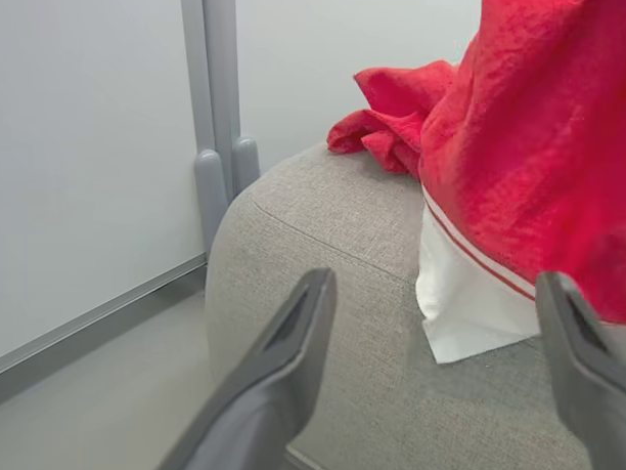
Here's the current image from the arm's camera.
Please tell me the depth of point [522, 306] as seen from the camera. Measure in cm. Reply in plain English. As far as I can tell, point [522, 306] is 25.9 cm from the camera.
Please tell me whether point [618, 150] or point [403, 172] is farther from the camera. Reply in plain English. Between point [403, 172] and point [618, 150], the one that lies farther from the camera is point [403, 172].
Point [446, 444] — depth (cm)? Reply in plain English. Point [446, 444] has a depth from the camera of 32.3 cm.
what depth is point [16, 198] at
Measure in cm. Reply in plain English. From the viewpoint of this photo, point [16, 198] is 57.1 cm away.
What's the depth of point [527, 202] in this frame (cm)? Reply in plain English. Looking through the camera, point [527, 202] is about 22.4 cm away.
